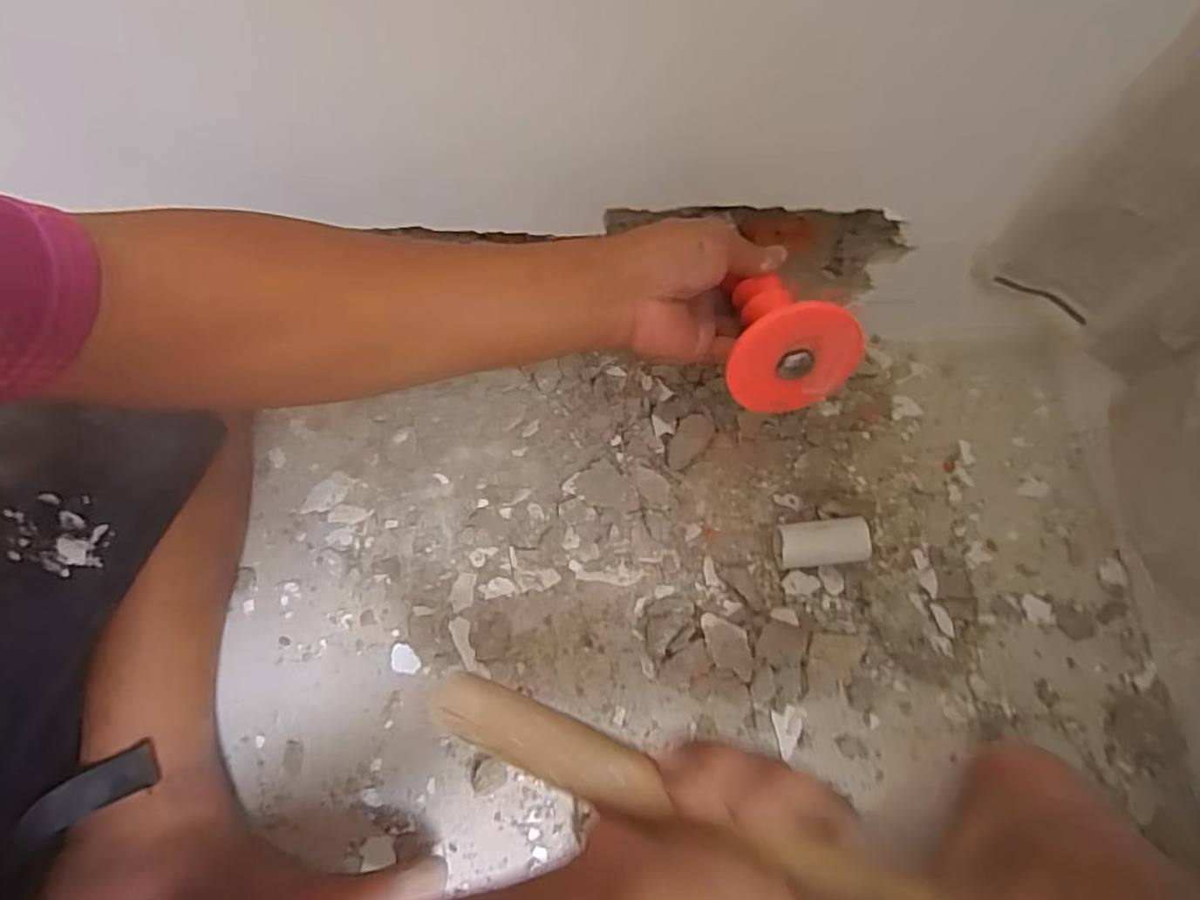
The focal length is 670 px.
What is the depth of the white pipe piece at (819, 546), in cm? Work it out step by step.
Edge pixels: (779, 549), (872, 539)
Physical size ≈ 6.8 cm
Size in the image = √((872 − 779)² + (549 − 539)²) = 94 px
Depth = focal length × physical size / size in the image = 670 × 6.8 / 94 = 48.5 cm
